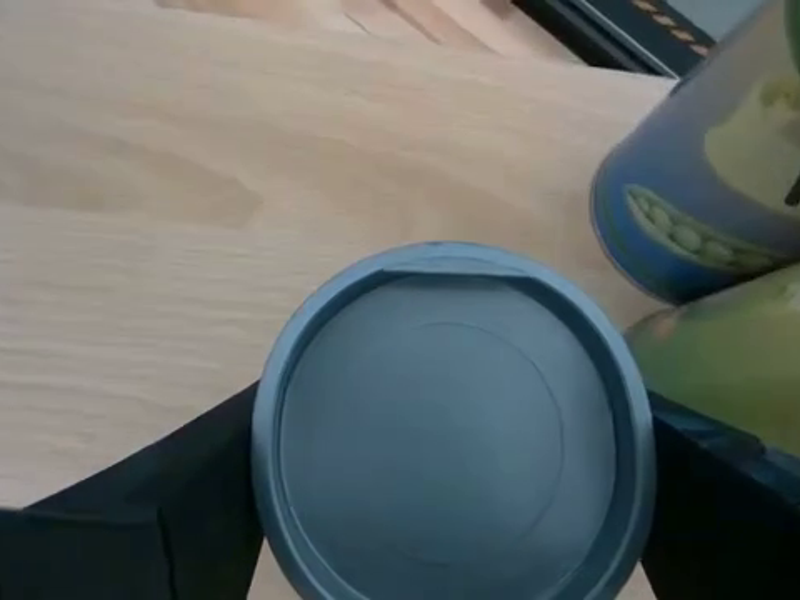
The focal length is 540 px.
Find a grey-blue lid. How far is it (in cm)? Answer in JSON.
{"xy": [454, 459], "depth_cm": 8.7}
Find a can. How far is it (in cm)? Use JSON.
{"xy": [769, 169], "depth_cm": 11.7}
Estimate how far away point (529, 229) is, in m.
0.186
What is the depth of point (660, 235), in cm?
15.8
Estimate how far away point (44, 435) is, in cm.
15.9
